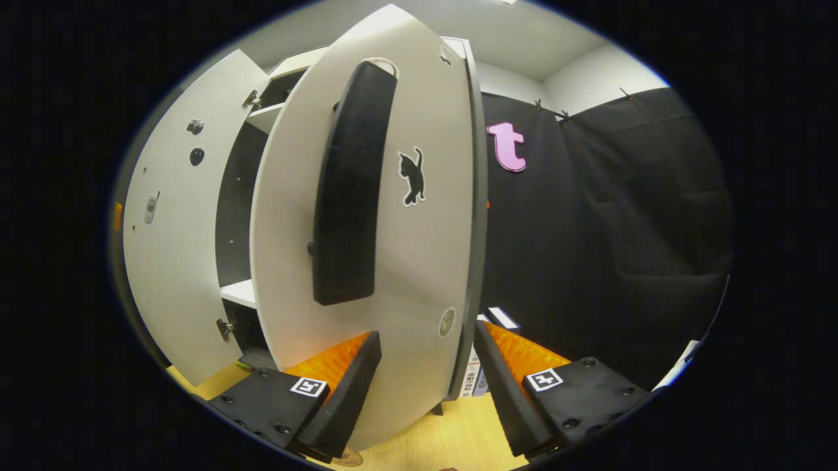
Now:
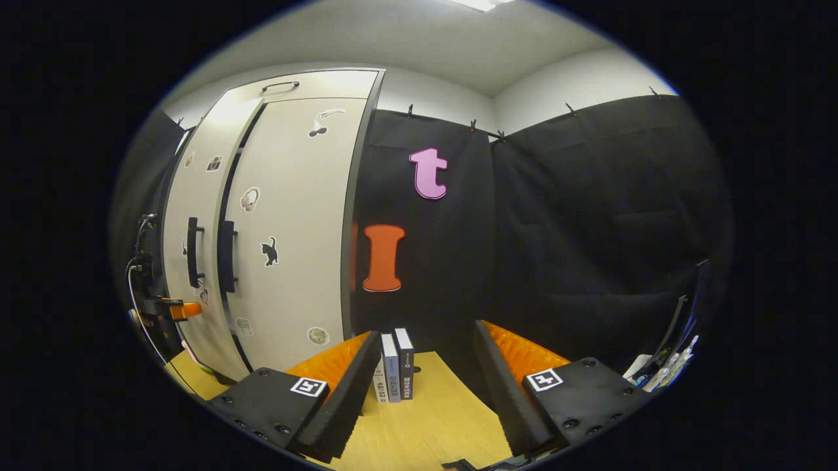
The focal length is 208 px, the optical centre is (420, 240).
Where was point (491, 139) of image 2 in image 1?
[557, 118]
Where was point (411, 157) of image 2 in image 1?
[489, 129]
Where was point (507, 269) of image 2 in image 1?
[587, 249]
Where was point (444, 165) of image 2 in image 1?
[520, 139]
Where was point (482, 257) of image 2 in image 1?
[563, 235]
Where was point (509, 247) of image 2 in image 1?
[588, 226]
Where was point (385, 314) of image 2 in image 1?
hidden
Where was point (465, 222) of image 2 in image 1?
[547, 197]
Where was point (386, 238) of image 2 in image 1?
hidden
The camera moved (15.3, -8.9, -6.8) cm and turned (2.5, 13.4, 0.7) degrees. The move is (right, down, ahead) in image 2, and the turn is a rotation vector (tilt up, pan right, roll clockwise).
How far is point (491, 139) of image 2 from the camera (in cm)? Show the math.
In image 1: (557, 118)
Lens distortion: too large to triangulate
Estimated depth: about 112.3 cm
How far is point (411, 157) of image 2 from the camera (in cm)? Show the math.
In image 1: (489, 129)
Lens distortion: too large to triangulate
Estimated depth: about 92.0 cm
